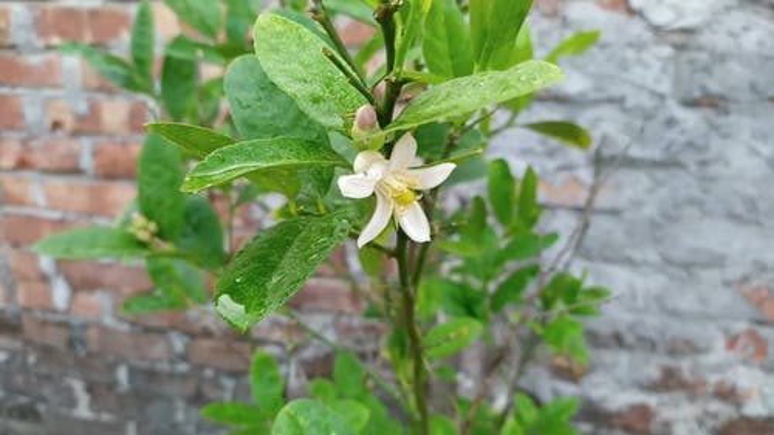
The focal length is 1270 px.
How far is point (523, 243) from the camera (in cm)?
73.3
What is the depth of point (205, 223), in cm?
67.7
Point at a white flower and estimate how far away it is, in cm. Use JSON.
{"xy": [393, 189], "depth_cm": 49.0}
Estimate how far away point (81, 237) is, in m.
0.664
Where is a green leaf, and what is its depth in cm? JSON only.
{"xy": [476, 93], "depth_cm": 43.7}
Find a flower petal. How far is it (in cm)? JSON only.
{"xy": [376, 220], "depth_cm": 50.0}
